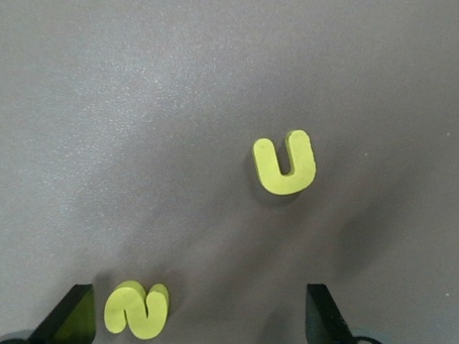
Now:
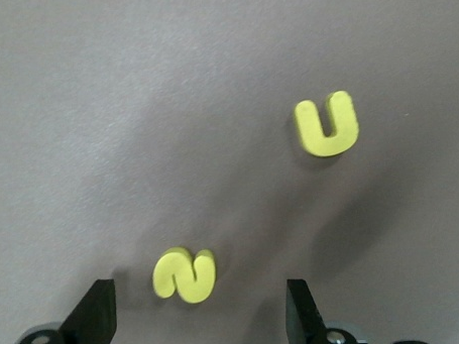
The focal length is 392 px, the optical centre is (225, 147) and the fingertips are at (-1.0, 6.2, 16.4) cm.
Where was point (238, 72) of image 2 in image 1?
[199, 106]
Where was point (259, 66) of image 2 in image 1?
[220, 101]
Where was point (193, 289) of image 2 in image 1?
[144, 325]
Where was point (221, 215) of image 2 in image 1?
[177, 249]
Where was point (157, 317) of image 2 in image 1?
out of view
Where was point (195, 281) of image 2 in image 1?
[146, 317]
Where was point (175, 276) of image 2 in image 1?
[127, 311]
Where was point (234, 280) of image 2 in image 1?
[190, 314]
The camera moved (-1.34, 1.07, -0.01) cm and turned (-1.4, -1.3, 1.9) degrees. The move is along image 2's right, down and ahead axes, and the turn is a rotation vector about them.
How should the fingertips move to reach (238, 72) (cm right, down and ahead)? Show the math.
Same point in image 1: (199, 106)
Lens distortion: small
Without the rotation = (199, 106) rotated by (1.4, 1.3, -1.9) degrees = (206, 97)
Disparity in x = 206 - 238 = -32 px
Pixels from centre = 206 - 225 = -19 px
Depth = (focal length × move right - pixels from centre × move ahead) / disparity = (392 × (-1.34) - (-19) × (-0.01)) / (-32) = (-525.28 - 0.19) / (-32) = -525.47 / (-32) = 16.4 cm
Right of the camera = (x - centre x) × depth / focal length = (238 - 225) × 16.4 / 392 = 0.5 cm
Down from the camera = (y - centre y) × depth / focal length = (72 - 147) × 16.4 / 392 = -3.1 cm
Offset = (right, down, depth) - fingertips = (0.5, -3.1, 16.4) - (-1.0, 6.2, 16.4) = (1.5, -9.3, 0.0) cm
Is that point where the fingertips would close? no
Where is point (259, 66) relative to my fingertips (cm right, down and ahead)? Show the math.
Same point in image 1: (220, 101)
Lens distortion: small
Without the rotation = (220, 101) rotated by (1.4, 1.3, -1.9) degrees = (227, 91)
Disparity in x = 227 - 259 = -32 px
Pixels from centre = 227 - 225 = 2 px
Depth = (focal length × move right - pixels from centre × move ahead) / disparity = (392 × (-1.34) - 2 × (-0.01)) / (-32) = (-525.28 - (-0.02)) / (-32) = -525.26 / (-32) = 16.4 cm
Right of the camera = (x - centre x) × depth / focal length = (259 - 225) × 16.4 / 392 = 1.4 cm
Down from the camera = (y - centre y) × depth / focal length = (66 - 147) × 16.4 / 392 = -3.4 cm
Offset = (right, down, depth) - fingertips = (1.4, -3.4, 16.4) - (-1.0, 6.2, 16.4) = (2.4, -9.6, 0.0) cm
Is that point where the fingertips would close? no
